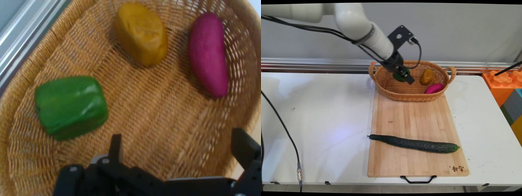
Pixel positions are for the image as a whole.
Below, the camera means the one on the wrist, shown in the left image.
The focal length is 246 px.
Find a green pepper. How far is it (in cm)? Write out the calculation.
Pixel: (71, 106)
Endpoints: (38, 117), (103, 95)
Span in pixels = √((103 − 38)² + (117 − 95)²) = 69 px
Physical span ≈ 7.8 cm
Distance from the camera = focal length × physical span ÷ span in pixels = 246 × 7.8 ÷ 69 = 27.8 cm
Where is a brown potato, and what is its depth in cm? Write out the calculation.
Pixel: (142, 33)
Endpoints: (118, 10), (165, 56)
Span in pixels = √((165 − 118)² + (56 − 10)²) = 66 px
Physical span ≈ 8.6 cm
Distance from the camera = focal length × physical span ÷ span in pixels = 246 × 8.6 ÷ 66 = 32.1 cm
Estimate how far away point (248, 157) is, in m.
0.145
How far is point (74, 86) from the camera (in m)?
0.291
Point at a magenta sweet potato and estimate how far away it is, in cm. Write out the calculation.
Pixel: (208, 53)
Endpoints: (203, 13), (210, 95)
Span in pixels = √((210 − 203)² + (95 − 13)²) = 82 px
Physical span ≈ 11.1 cm
Distance from the camera = focal length × physical span ÷ span in pixels = 246 × 11.1 ÷ 82 = 33.3 cm
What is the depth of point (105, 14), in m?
0.359
